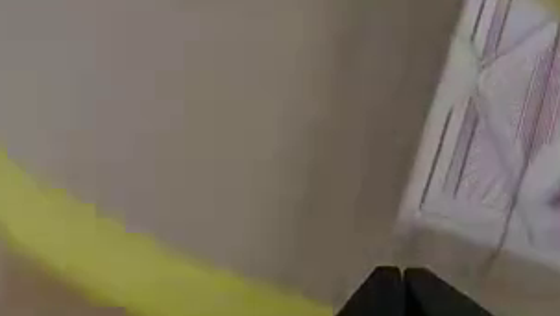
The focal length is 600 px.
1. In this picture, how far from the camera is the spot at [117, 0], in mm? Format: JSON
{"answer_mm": 168}
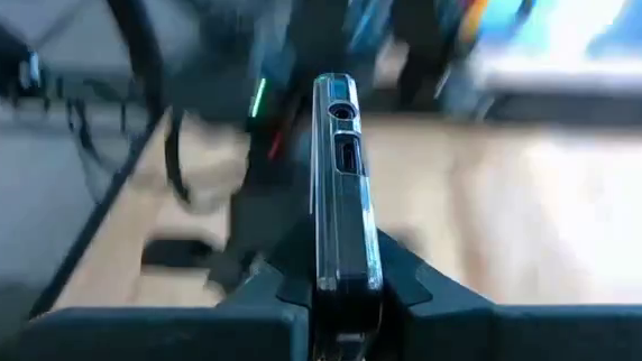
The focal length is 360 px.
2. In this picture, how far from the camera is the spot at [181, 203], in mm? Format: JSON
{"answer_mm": 437}
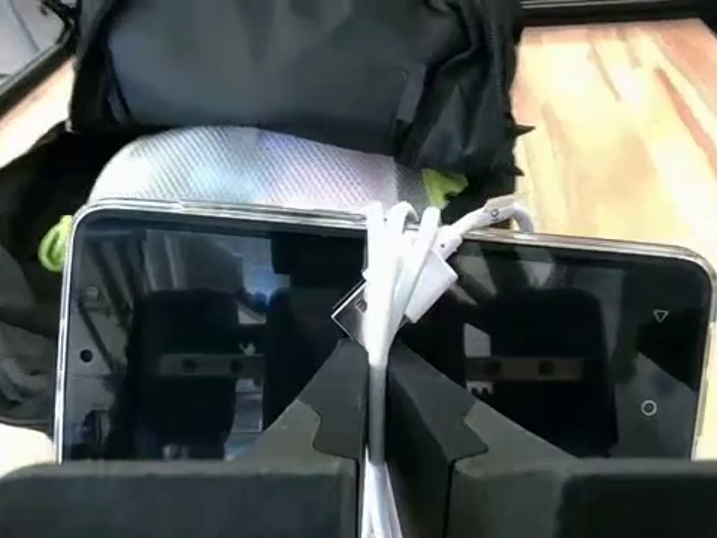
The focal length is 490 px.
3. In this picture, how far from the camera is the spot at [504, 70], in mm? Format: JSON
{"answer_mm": 252}
